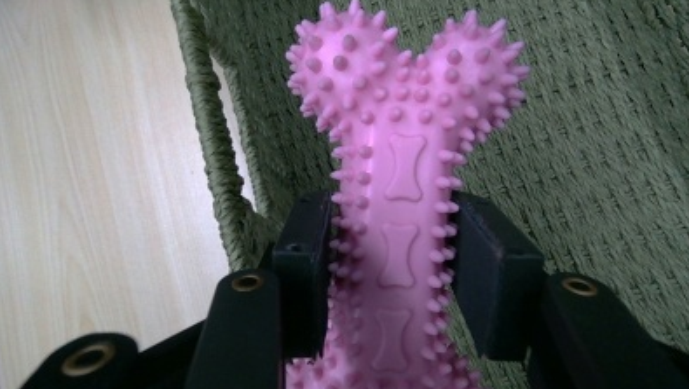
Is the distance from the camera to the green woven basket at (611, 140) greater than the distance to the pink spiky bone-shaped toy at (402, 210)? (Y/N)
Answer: Y
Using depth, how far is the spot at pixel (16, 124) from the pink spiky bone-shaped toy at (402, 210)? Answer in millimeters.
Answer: 346 mm
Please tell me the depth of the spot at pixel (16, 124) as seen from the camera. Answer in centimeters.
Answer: 29.5 cm
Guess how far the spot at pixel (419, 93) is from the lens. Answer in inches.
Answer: 3.1 in
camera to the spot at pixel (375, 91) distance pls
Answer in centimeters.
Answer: 8.0 cm
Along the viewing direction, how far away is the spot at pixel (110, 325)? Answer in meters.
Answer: 0.258 m
